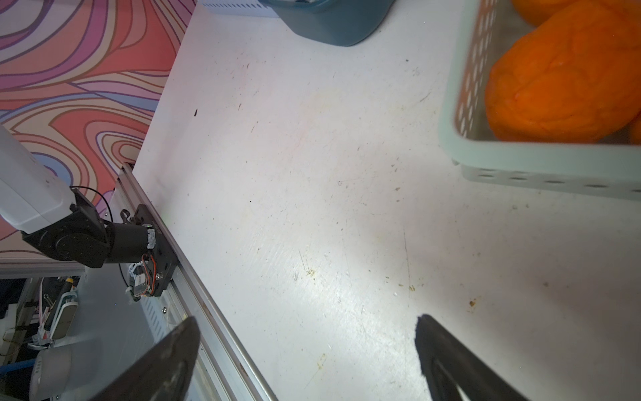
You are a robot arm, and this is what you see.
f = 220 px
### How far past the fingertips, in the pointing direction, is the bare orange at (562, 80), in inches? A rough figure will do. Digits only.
2

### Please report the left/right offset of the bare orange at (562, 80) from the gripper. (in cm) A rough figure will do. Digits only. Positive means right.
12

